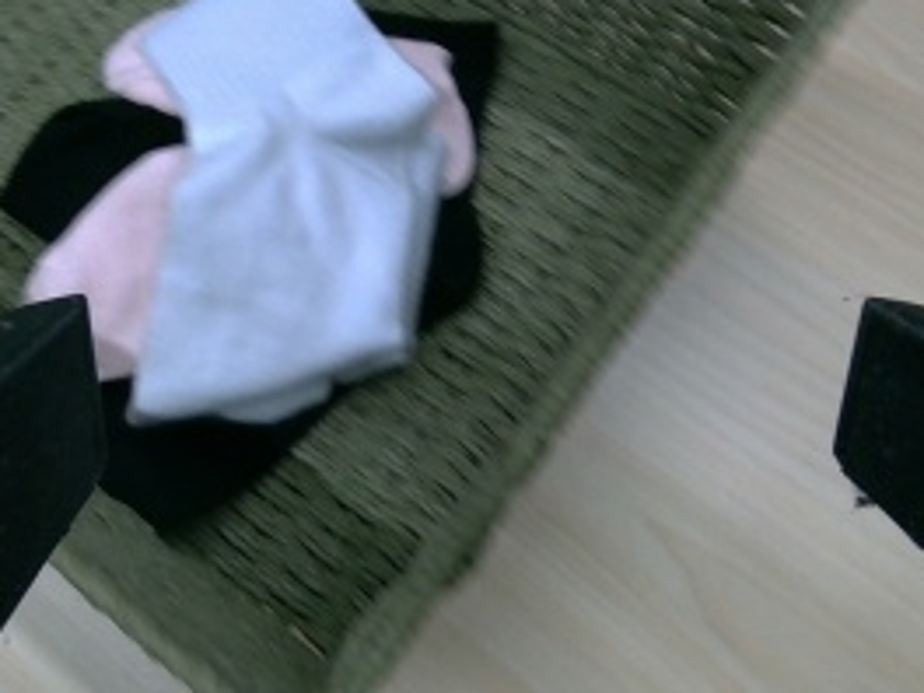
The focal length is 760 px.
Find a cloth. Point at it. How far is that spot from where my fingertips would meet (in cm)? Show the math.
Where the fingertips would meet: at (461, 316), depth ≈ 11.2 cm
Cloth: at (306, 190), depth ≈ 25.2 cm
Forward = object depth − fingertip depth = 25.2 − 11.2 = 14.0 cm
Right of the fingertips ≈ -4.0 cm
Down from the fingertips ≈ -3.3 cm
Straight-line distance = √(forward² + right² + down²) = √(14.0² + (-4.0)² + (-3.3)²) = 14.9 cm
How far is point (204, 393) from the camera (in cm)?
24.3
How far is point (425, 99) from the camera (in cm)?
26.8
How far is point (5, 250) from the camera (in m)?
0.307
